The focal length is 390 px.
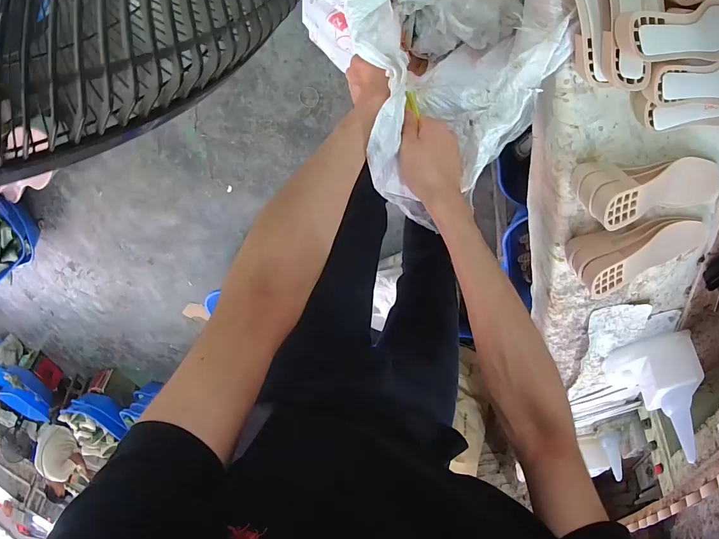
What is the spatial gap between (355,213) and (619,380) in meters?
0.64

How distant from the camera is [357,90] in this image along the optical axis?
0.46m

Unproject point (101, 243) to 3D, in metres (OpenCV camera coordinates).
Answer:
(-1.265, -0.114, 1.615)

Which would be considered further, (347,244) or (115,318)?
(115,318)

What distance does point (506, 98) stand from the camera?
1.304 ft

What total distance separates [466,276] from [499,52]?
32.1cm

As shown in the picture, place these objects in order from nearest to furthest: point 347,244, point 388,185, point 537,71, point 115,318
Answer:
1. point 537,71
2. point 388,185
3. point 347,244
4. point 115,318

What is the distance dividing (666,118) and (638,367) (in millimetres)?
513

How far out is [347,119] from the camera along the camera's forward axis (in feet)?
1.36

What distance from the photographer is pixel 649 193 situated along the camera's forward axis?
1.216 feet

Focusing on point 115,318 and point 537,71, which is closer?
point 537,71

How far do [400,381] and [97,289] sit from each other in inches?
80.44

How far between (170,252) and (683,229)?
5.592ft

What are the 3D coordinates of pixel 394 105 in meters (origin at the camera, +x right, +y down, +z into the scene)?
(0.037, -0.177, 0.398)

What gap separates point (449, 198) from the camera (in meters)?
0.39

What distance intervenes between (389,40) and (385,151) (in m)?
0.13

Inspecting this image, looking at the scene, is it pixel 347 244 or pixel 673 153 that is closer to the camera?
pixel 673 153

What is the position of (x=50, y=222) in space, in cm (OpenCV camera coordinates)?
(-160.8, -22.1, 155.9)

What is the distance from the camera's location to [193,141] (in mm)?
1236

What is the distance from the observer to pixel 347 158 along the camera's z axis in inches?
16.21

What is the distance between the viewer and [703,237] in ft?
1.49

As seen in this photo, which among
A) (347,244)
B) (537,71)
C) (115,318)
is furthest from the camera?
(115,318)

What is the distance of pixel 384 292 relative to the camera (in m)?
1.34
